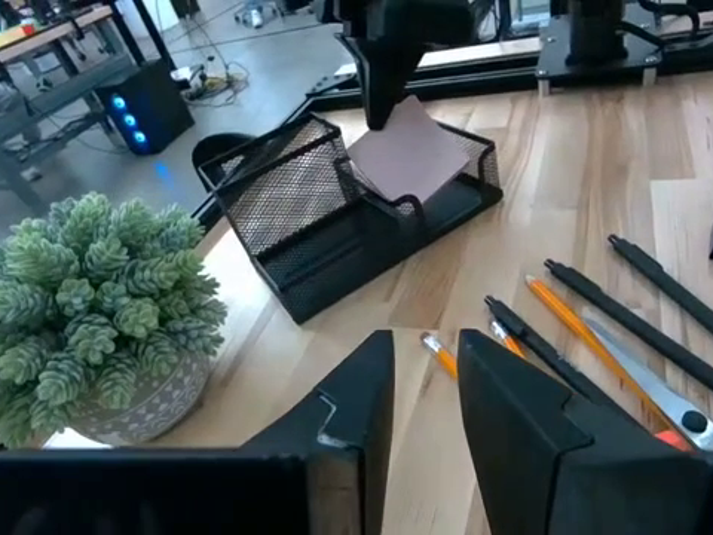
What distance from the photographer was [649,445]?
58 mm

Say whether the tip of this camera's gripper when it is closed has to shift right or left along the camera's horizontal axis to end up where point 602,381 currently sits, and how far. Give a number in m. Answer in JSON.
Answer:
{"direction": "right", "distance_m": 0.118}

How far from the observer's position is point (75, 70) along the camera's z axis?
3.597 meters

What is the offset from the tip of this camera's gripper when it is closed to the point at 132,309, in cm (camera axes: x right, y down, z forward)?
(-13.2, 0.2, 14.6)

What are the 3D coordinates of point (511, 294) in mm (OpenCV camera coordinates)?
(107, 19, 324)

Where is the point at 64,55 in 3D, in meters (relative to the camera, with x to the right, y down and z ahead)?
(-2.040, -1.485, 3.513)

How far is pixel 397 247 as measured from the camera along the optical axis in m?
0.378

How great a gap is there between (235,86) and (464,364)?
169.78 inches

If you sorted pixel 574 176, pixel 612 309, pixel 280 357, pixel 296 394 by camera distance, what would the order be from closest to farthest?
pixel 612 309
pixel 296 394
pixel 280 357
pixel 574 176

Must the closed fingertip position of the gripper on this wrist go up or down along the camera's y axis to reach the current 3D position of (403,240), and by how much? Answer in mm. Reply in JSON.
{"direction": "up", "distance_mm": 42}

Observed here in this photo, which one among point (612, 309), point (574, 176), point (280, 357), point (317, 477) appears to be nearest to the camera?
point (317, 477)

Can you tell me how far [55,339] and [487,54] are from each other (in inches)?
24.55

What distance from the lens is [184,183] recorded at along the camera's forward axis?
303.7cm

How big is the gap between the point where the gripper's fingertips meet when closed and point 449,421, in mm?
175

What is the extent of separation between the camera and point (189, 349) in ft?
0.935

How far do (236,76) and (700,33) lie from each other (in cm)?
414.8

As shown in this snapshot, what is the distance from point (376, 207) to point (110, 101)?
3.658 m

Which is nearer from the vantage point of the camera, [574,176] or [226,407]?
[226,407]

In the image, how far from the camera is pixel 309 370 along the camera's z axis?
326 mm

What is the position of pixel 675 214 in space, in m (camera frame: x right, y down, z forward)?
(0.234, -0.039, 0.336)

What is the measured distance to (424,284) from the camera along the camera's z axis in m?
0.358

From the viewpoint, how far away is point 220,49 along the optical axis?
4.619 meters

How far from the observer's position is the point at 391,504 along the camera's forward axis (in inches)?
9.47

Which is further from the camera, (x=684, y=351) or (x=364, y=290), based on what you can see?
(x=364, y=290)

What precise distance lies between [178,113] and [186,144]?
390 millimetres

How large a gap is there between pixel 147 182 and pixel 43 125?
3.900 feet

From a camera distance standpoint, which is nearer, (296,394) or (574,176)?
(296,394)
